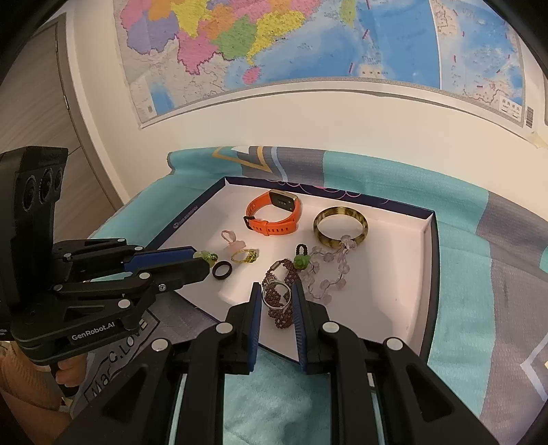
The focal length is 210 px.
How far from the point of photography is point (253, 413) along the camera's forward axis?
114mm

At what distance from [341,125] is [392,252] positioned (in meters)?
0.19

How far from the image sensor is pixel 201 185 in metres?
0.38

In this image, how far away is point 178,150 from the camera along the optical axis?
0.50 m

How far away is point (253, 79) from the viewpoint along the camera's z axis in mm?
268

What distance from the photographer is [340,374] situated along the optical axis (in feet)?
0.18

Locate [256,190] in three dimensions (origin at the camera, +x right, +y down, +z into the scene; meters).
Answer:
(-0.027, -0.067, 0.296)

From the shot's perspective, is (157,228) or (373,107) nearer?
(373,107)

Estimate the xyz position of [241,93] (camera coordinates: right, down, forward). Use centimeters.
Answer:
(-5.8, -24.7, 29.7)

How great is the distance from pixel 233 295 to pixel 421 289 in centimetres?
18.0

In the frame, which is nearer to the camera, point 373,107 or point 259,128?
point 373,107

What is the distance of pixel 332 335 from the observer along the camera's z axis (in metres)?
0.07

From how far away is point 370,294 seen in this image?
6.56 inches

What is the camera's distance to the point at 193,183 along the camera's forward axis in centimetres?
40.0

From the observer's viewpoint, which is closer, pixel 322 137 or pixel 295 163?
pixel 322 137

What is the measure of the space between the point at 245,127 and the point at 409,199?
0.30 meters

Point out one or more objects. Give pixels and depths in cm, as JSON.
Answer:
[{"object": "dark brown beaded woven strap", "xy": [280, 314], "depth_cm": 16.9}]

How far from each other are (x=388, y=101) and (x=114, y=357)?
17.12 inches
